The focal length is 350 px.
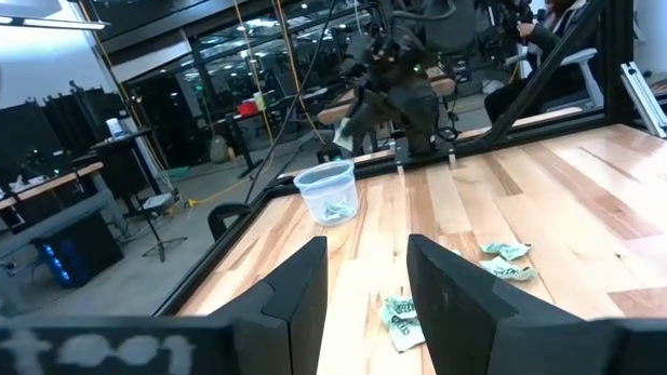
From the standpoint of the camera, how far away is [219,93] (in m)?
4.655

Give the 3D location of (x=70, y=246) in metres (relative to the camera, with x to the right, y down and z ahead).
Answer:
(-2.089, 0.473, 2.781)

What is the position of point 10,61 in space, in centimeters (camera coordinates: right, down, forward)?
(-332.8, -130.2, 363.9)

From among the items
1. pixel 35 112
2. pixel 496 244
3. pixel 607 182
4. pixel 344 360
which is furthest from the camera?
pixel 35 112

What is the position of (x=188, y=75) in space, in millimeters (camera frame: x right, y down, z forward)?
(-1905, -1478, 4622)

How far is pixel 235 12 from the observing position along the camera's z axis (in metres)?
4.451

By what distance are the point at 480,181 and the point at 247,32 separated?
14.880 feet

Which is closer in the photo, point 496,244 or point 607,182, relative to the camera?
point 496,244

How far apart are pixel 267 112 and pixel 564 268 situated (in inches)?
165.78

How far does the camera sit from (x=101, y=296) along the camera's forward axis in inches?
100.08

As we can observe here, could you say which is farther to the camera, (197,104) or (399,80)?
(197,104)

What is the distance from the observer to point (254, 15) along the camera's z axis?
4.410m

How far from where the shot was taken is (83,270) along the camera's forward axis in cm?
283.4

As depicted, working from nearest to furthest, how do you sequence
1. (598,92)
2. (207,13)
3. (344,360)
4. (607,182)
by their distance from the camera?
(344,360)
(607,182)
(598,92)
(207,13)

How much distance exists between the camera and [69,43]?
4157mm

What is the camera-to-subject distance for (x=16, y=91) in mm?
3628

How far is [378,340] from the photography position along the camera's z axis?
328 mm

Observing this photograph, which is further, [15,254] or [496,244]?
[15,254]

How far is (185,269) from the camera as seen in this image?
2569 millimetres

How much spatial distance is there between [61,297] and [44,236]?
0.494 meters

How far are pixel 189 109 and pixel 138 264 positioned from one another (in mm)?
2455

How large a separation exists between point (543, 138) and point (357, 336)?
57.6 centimetres

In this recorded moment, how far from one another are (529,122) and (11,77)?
15.783 feet
